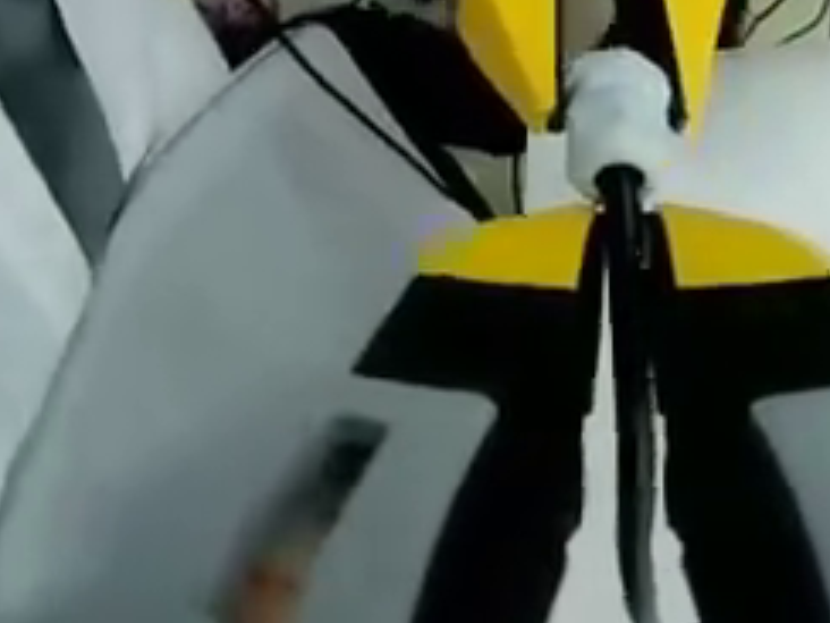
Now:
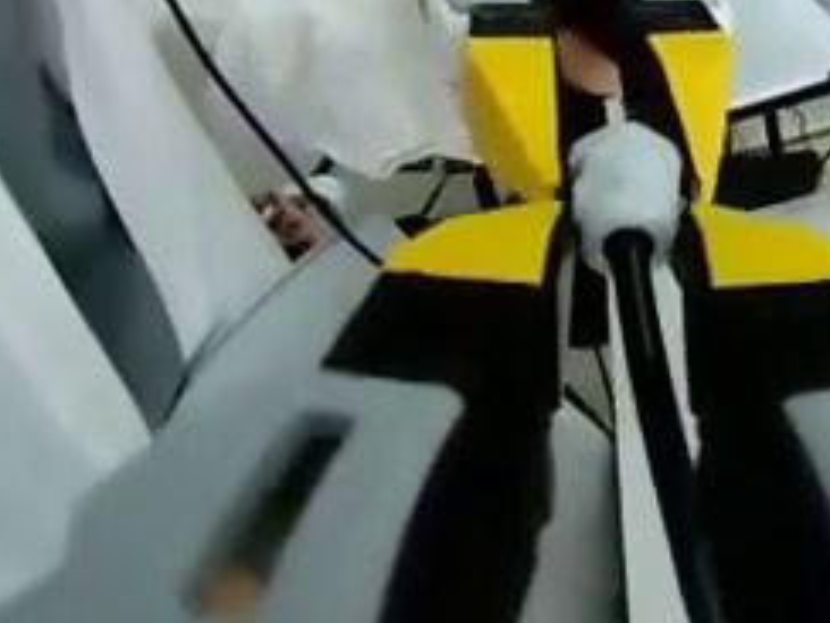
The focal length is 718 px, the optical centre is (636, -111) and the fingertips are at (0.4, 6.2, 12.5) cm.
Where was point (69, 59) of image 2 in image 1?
out of view
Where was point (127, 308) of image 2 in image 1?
[69, 131]
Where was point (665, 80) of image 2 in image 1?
out of view
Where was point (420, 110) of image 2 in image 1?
out of view
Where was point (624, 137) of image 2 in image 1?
[621, 64]
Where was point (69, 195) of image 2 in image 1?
[17, 14]
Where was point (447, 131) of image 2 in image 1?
out of view
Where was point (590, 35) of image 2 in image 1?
out of view
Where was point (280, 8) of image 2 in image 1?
out of view
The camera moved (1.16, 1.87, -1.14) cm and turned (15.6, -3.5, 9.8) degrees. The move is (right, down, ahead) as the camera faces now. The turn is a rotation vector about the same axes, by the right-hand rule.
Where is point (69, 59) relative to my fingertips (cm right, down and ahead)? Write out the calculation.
In image 1: out of view, so can't triangulate
Depth by eye: about 21.0 cm
Right of the camera: about -22.2 cm
Down from the camera: about 6.6 cm
Offset = (right, down, depth) - fingertips = (-22.2, 6.6, 21.0) - (0.4, 6.2, 12.5) = (-22.6, 0.4, 8.5) cm
Between the fingers? no
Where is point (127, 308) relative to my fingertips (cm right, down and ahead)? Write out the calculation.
In image 1: (69, 131)
Lens distortion: too large to triangulate
Depth by eye: about 18.2 cm
Right of the camera: about -19.0 cm
Down from the camera: about 15.6 cm
Offset = (right, down, depth) - fingertips = (-19.0, 15.6, 18.2) - (0.4, 6.2, 12.5) = (-19.4, 9.4, 5.7) cm
Between the fingers? no
